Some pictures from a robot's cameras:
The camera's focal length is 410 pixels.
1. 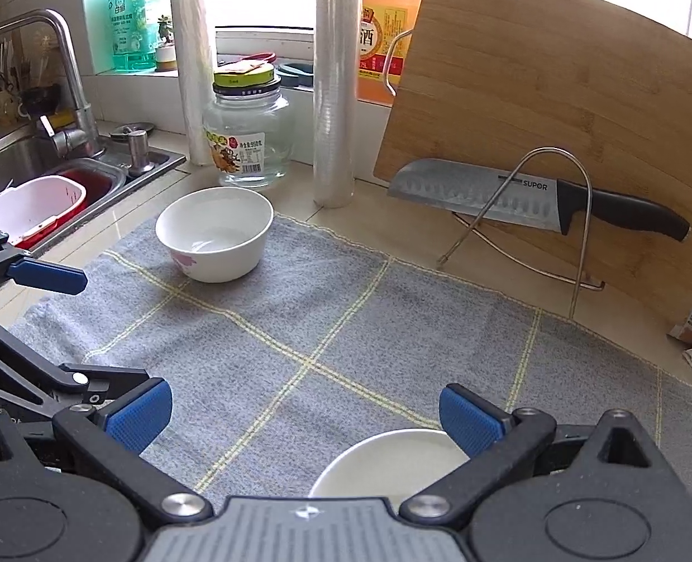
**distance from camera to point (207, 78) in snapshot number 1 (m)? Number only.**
0.482

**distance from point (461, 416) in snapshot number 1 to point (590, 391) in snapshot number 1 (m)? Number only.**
0.263

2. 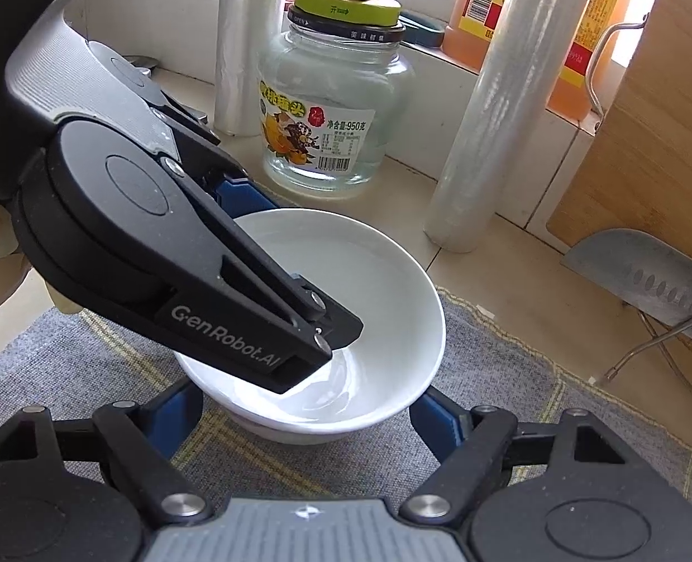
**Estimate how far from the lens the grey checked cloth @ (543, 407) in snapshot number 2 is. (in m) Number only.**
0.223

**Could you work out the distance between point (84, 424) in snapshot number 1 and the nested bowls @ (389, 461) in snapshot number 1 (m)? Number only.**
0.150

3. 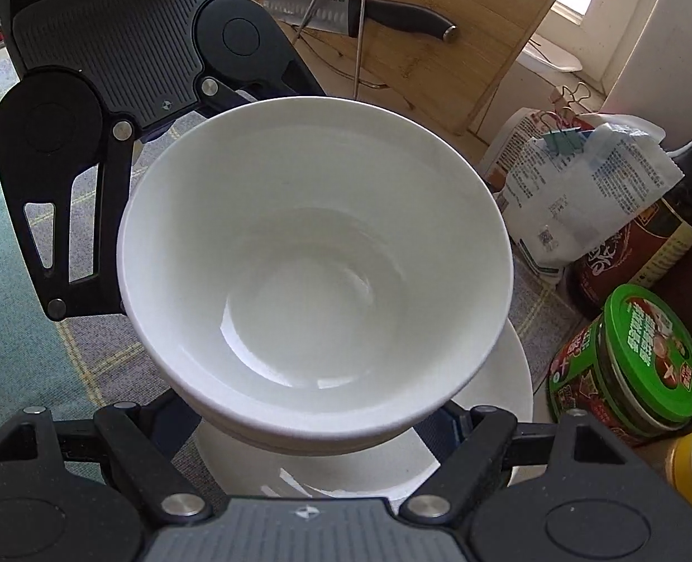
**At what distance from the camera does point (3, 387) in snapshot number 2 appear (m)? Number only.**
0.155

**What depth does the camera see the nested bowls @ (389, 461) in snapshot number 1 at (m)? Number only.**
0.188

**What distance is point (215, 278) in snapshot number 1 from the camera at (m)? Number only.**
0.357

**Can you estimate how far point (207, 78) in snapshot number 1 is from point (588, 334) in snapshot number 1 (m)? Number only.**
0.538

